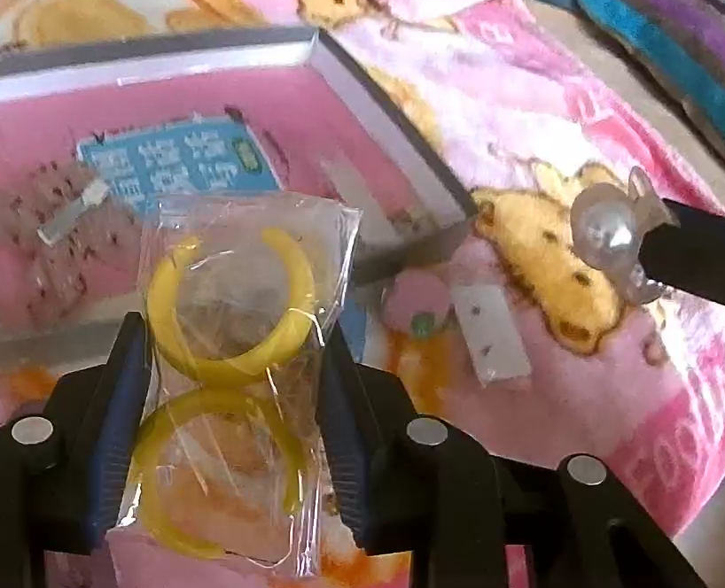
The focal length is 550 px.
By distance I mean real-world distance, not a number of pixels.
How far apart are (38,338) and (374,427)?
186 mm

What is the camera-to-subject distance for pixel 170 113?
360 millimetres

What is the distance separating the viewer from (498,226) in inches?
15.74

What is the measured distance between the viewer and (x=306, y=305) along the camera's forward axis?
0.110 metres

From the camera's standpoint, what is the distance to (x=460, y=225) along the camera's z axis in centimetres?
33.9

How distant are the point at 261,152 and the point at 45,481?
32.1 centimetres

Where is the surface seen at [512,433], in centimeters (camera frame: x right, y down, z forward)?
(8.8, 8.1, 29.9)

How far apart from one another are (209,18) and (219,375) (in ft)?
1.478

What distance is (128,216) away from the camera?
0.899 feet

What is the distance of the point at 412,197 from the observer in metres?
0.386

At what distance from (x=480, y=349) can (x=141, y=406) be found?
0.240 meters

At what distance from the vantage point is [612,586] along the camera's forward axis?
0.059 metres

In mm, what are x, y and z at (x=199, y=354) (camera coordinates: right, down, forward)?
(-32, 12, 105)

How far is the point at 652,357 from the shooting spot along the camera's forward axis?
0.361 meters

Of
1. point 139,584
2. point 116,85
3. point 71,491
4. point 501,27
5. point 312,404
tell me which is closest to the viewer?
point 71,491

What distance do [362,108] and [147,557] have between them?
34.8cm

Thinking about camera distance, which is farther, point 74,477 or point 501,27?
point 501,27

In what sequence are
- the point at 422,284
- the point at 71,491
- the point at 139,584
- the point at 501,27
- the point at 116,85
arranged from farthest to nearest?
1. the point at 501,27
2. the point at 116,85
3. the point at 422,284
4. the point at 139,584
5. the point at 71,491

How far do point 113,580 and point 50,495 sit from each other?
6.48 inches

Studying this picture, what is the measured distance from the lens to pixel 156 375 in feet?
0.347

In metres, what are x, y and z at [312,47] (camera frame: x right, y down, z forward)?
(-0.037, -0.212, 0.438)

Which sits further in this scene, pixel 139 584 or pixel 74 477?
pixel 139 584

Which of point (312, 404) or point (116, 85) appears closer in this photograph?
point (312, 404)
